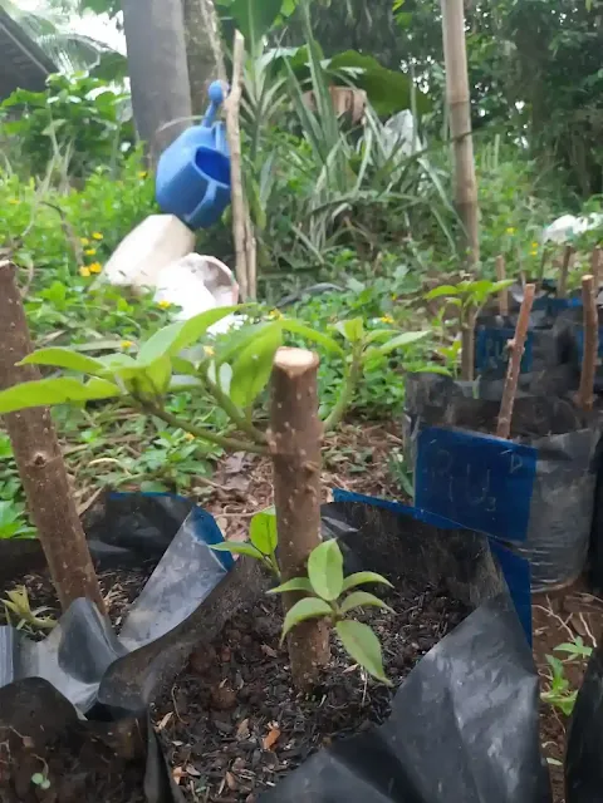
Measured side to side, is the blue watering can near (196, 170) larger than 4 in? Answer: Yes.
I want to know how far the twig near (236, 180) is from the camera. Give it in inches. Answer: 87.9 in.
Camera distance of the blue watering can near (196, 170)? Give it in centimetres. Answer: 245.5 cm.
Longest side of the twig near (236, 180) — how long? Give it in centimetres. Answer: 62.8 cm.
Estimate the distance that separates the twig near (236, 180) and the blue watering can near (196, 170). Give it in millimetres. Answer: 264 mm.
